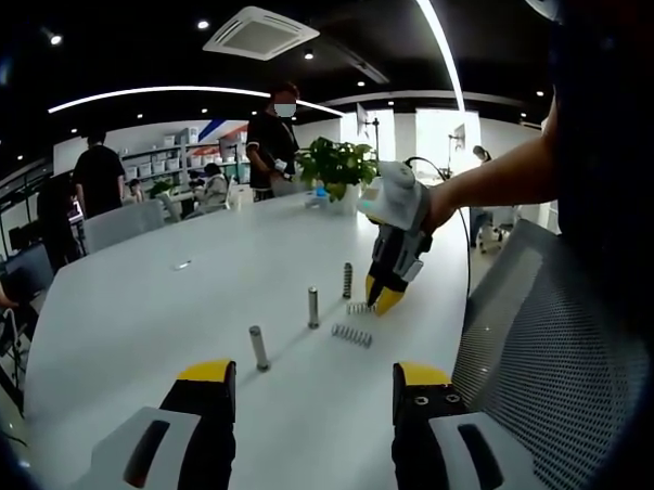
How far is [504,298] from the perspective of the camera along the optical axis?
244mm

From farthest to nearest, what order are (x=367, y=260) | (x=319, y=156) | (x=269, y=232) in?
(x=319, y=156) → (x=269, y=232) → (x=367, y=260)

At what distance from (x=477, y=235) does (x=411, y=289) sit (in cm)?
351.4

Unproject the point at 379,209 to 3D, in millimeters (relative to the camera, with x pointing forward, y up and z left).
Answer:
(252, 40, -58)

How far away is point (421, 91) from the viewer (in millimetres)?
3896

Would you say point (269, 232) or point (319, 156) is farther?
point (319, 156)

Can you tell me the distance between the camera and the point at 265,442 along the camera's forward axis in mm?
138

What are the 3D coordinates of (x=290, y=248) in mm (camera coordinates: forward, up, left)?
(589, -10, 95)

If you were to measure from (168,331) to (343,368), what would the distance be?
10.27 inches

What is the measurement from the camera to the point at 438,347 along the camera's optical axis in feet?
0.81

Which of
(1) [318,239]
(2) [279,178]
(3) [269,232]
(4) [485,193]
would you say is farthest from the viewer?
(2) [279,178]

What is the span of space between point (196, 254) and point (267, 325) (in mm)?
400

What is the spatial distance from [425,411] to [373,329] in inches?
9.43

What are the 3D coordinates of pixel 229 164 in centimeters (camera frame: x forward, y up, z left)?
(417.7, 167.0, 196.4)

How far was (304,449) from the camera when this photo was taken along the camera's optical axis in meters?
0.14

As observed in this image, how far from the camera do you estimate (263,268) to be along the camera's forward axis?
480mm

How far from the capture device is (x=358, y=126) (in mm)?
2080

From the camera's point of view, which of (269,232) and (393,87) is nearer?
(269,232)

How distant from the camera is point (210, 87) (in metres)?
2.89

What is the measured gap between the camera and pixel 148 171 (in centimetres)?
393.7

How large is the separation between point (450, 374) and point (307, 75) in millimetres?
5003

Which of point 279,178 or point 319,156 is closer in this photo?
point 319,156

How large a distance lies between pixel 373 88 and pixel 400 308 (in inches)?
215.88
